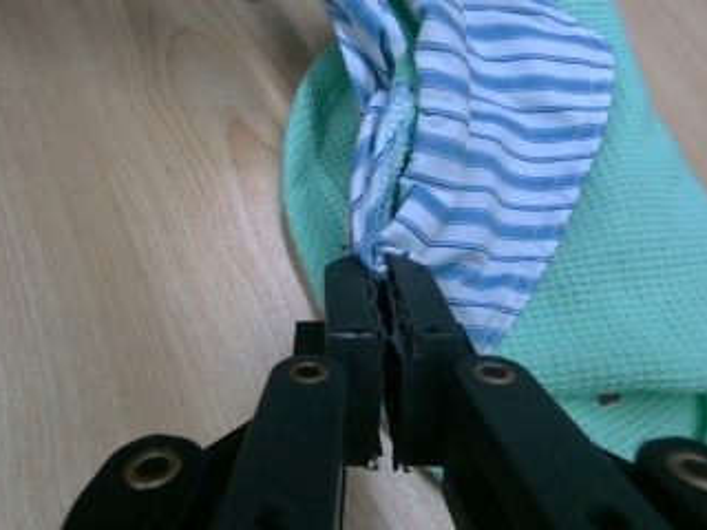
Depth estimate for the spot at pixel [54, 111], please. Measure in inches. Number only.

5.5

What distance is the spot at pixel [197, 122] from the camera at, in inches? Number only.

5.8

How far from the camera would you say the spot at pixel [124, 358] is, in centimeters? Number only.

11.6

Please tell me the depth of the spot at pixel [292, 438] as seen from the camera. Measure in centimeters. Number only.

5.7

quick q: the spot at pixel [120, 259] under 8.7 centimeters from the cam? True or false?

false

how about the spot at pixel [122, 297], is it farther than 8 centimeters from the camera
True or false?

true

